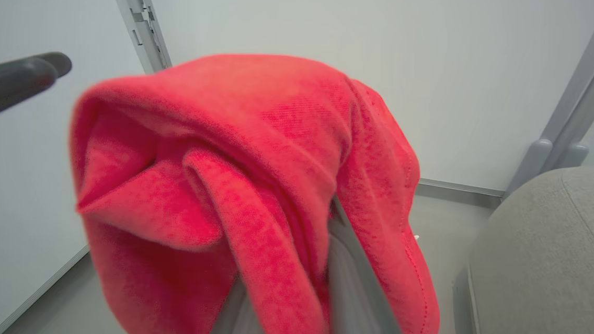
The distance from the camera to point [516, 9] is 0.441 m.
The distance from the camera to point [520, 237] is 0.327 m.
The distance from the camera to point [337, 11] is 0.537 m.
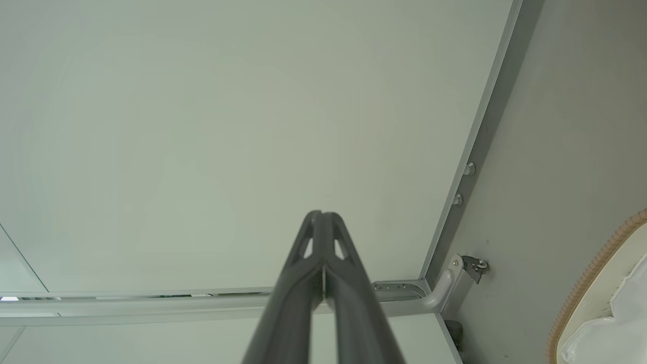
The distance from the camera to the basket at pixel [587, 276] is 0.350 m.
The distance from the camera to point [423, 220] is 0.863 m.
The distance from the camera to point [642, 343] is 0.337 m.
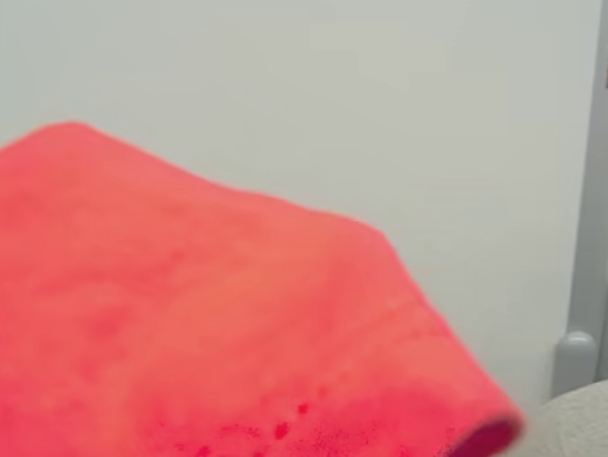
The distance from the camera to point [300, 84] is 0.649 m.
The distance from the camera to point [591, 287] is 0.721 m.
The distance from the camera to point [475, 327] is 0.734 m.
